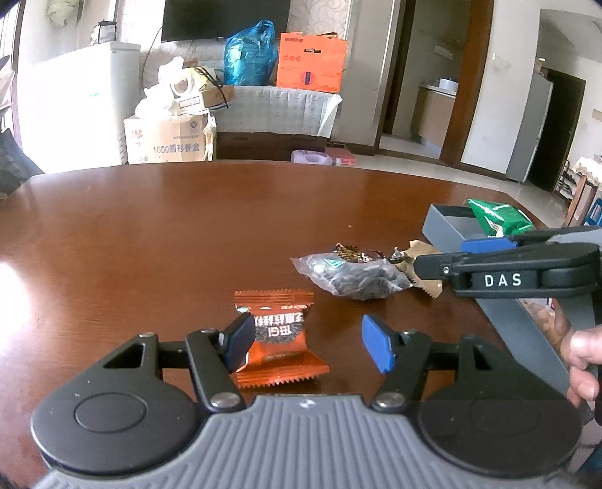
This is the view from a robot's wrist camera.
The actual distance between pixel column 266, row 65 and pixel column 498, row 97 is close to 2.43 m.
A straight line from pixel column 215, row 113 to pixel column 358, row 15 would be 1.36 m long.
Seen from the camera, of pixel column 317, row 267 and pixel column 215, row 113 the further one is pixel column 215, row 113.
